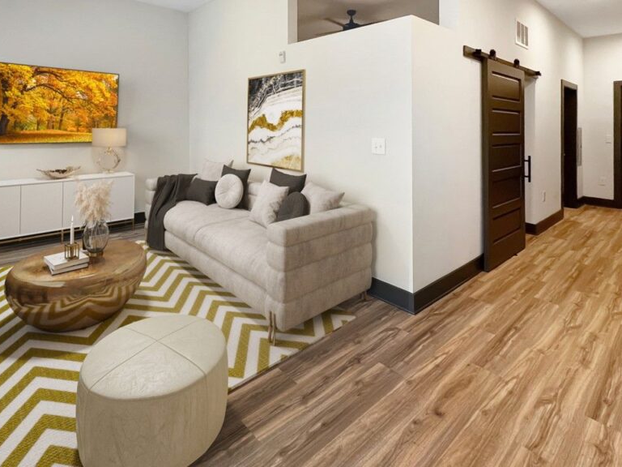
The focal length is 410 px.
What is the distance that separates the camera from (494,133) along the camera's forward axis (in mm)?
3811

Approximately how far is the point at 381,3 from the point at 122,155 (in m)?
4.08

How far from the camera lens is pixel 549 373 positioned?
2268 mm

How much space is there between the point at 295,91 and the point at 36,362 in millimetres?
2997

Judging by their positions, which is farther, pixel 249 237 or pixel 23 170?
pixel 23 170

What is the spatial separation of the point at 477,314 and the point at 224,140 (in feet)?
12.3

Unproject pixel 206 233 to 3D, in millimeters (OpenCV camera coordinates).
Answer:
(-866, 3, 3441)

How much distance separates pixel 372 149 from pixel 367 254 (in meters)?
0.83

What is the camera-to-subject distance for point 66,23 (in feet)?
16.1

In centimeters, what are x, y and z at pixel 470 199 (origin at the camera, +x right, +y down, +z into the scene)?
(143, -30, 368)

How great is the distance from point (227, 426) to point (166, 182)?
3271 millimetres

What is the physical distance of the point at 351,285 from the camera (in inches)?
119

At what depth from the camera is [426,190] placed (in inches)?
122

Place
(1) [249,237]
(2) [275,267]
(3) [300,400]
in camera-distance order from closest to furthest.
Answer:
(3) [300,400]
(2) [275,267]
(1) [249,237]

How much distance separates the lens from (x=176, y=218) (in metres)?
4.06

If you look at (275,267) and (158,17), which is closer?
(275,267)

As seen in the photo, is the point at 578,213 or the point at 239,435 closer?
the point at 239,435

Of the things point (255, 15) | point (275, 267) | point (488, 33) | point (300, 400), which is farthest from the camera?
point (255, 15)

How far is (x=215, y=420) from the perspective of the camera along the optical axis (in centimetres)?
170

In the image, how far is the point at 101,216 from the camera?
2908mm

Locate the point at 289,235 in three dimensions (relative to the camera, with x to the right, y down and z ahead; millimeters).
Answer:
(-129, 12, 2493)

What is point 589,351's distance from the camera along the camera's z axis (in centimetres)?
250

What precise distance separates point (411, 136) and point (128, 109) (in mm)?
4228
